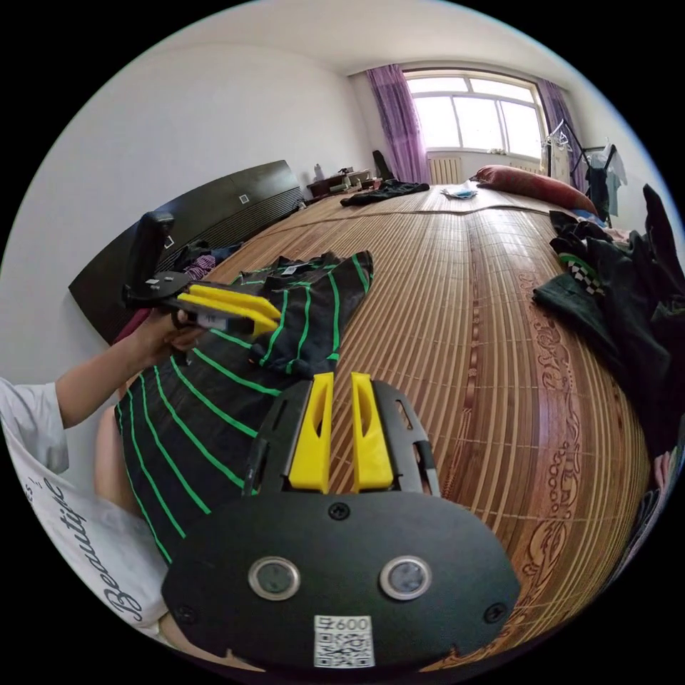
lens-to-spot at pixel (459, 319) distance: 32.1 cm
the spot at pixel (394, 227) observed depth: 69.1 cm
nearer of the spot at pixel (250, 235) and the spot at pixel (491, 245): the spot at pixel (491, 245)
distance between the spot at pixel (459, 319) and the spot at pixel (491, 245): 32.8 cm
